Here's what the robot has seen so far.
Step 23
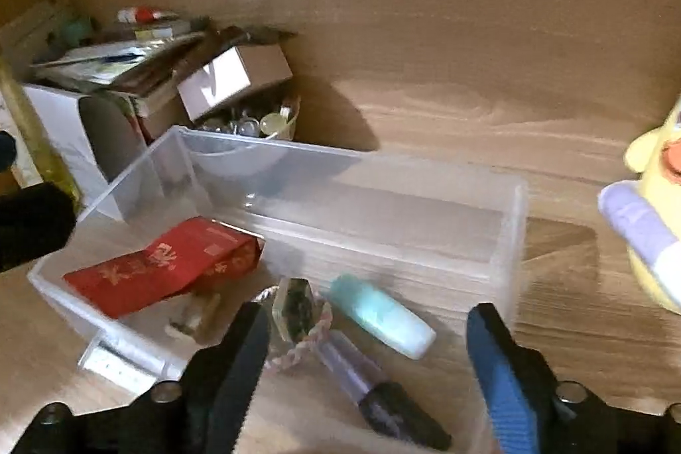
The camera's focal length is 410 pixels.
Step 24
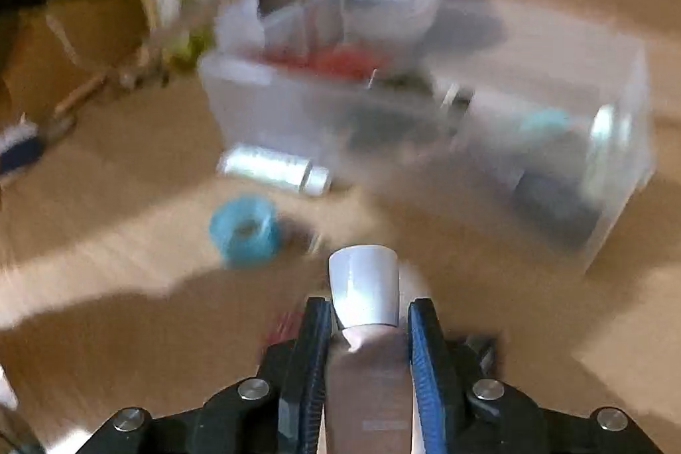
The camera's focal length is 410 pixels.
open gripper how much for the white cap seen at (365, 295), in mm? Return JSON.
{"result_mm": 20}

